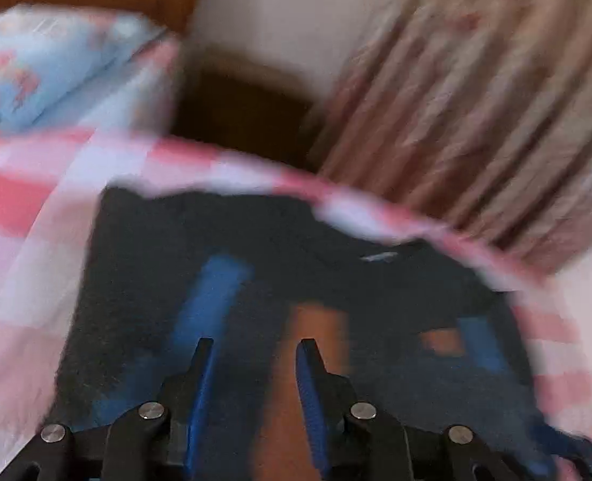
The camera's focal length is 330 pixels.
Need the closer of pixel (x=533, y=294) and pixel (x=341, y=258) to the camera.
Pixel (x=341, y=258).
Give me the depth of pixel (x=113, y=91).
646 millimeters.
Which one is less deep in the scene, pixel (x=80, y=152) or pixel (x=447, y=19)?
Pixel (x=80, y=152).
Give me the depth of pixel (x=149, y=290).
140 millimeters.
